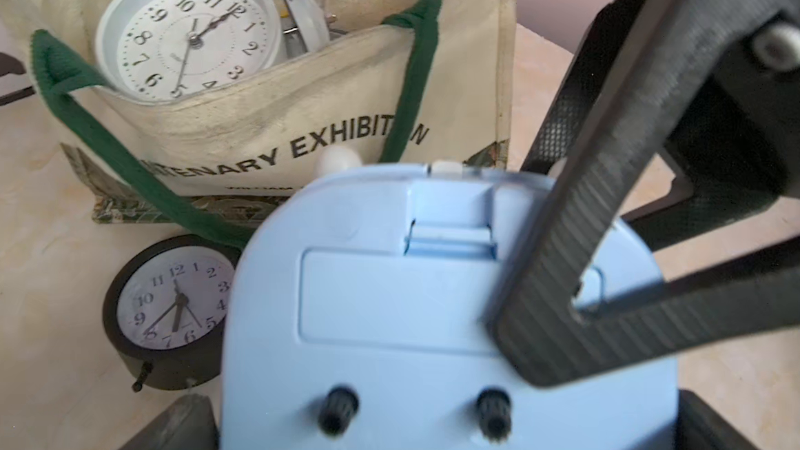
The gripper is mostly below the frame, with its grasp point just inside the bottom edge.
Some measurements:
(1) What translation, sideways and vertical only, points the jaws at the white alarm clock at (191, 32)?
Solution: left: 142 mm, then up: 27 mm
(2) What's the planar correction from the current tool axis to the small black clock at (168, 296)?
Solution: left: 173 mm, then down: 127 mm
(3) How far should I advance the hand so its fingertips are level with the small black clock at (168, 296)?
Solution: 174 mm
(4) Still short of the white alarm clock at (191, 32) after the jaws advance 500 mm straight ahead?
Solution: no
